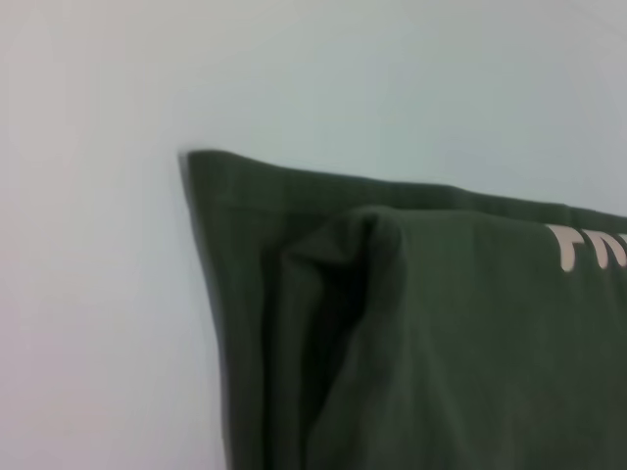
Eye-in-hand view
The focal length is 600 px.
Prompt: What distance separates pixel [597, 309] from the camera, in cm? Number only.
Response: 31.0

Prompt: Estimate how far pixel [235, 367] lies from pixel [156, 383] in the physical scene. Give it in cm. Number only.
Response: 2.6

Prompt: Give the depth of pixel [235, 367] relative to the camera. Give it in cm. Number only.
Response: 19.2

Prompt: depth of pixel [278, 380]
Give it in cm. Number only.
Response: 19.7

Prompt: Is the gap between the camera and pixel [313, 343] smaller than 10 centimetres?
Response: No

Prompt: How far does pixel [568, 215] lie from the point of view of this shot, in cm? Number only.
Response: 34.8

